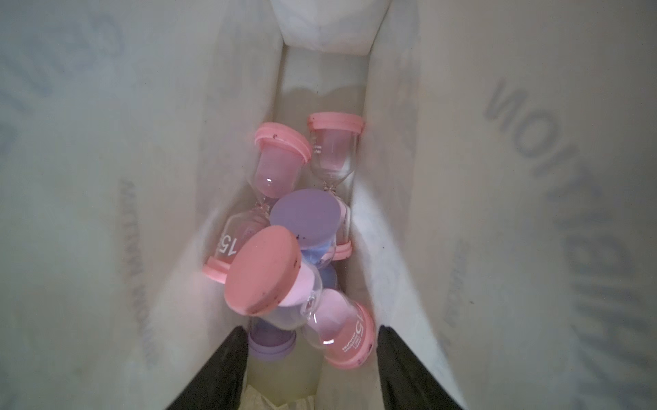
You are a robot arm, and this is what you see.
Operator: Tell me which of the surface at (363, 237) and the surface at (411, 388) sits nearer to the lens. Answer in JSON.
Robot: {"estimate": "surface at (411, 388)"}
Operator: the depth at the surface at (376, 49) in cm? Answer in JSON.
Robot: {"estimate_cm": 15.5}
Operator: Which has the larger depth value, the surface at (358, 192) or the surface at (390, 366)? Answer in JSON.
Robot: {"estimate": "surface at (358, 192)"}
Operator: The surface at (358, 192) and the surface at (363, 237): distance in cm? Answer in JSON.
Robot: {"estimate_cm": 3.3}
